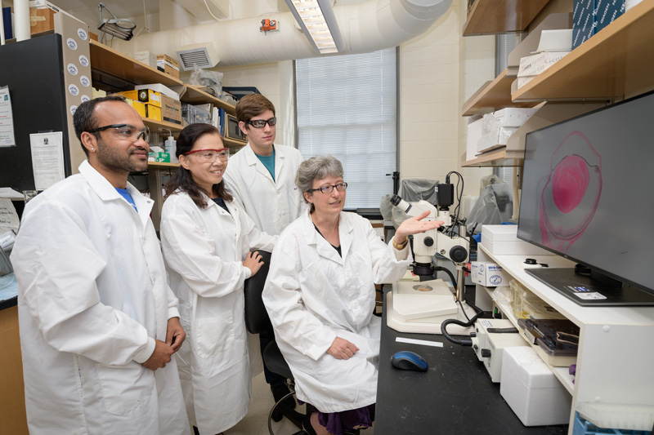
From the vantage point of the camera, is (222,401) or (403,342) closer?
(403,342)

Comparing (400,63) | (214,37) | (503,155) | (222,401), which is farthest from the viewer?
(400,63)

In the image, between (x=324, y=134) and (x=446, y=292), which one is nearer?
(x=446, y=292)

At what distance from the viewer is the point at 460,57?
3756mm

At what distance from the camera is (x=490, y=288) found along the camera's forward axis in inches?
53.2

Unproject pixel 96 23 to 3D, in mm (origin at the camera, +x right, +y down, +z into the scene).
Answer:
(-2609, -2198, 3785)

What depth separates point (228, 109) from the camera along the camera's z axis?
3686 millimetres

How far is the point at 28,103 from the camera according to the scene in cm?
156

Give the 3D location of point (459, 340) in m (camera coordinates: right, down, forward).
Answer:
(0.46, 0.43, 1.16)

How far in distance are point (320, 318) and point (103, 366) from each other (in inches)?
29.9

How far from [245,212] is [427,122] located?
3011 mm

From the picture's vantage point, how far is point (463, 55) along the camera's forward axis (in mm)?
3584

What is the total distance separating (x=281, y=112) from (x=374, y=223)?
5.65 ft

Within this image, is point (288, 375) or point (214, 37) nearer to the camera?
point (288, 375)

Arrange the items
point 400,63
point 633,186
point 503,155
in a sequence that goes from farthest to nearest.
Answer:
point 400,63 → point 503,155 → point 633,186

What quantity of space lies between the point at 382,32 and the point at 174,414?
327 centimetres

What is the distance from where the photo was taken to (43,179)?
1.57 m

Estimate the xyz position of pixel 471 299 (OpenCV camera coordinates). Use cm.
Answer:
(68, 39, 157)

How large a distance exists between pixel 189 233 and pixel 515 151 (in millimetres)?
1258

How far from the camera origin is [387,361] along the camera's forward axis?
42.1 inches

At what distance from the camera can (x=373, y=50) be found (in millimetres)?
3363

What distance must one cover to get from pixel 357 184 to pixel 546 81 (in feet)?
11.7

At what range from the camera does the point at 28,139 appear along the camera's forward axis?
1568 mm
